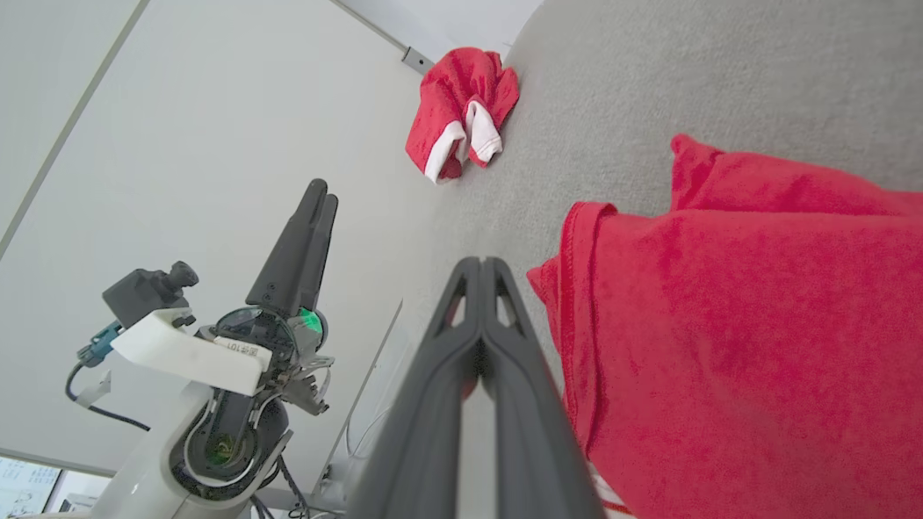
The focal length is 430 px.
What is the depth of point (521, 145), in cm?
37.0
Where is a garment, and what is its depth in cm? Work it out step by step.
Location: (470, 89)
Endpoints: (448, 178), (479, 49)
Size in the image = √((479 − 448)² + (178 − 49)²) = 133 px
Physical size ≈ 14.1 cm
Distance from the camera = focal length × physical size / size in the image = 430 × 14.1 / 133 = 45.6 cm
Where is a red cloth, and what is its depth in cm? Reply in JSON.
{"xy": [801, 321], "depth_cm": 13.7}
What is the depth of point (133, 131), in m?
0.78
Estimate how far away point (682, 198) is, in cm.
19.3
